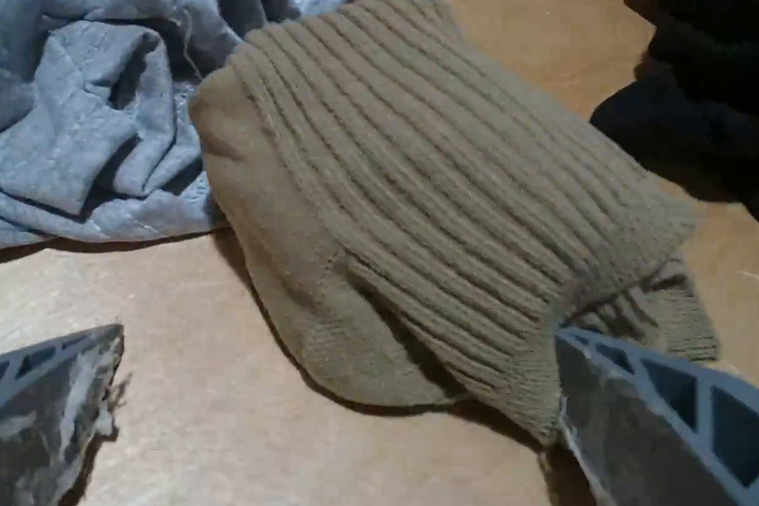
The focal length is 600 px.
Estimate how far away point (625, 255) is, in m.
0.104
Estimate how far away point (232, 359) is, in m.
0.119
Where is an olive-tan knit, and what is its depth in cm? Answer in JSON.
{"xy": [428, 217], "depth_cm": 10.6}
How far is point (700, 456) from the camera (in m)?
0.064
